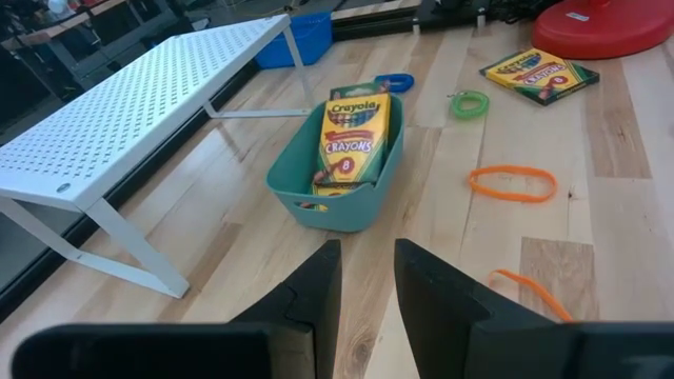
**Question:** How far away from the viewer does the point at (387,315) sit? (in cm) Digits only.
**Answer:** 25.2

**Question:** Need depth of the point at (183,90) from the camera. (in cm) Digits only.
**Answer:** 32.0

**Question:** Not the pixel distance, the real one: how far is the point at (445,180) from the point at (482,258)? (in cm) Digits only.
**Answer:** 9.4

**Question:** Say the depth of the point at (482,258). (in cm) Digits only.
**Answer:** 26.4

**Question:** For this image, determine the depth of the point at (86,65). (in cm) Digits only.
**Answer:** 313.5

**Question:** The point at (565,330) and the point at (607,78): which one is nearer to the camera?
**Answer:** point at (565,330)

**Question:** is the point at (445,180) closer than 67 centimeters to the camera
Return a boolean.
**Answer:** true

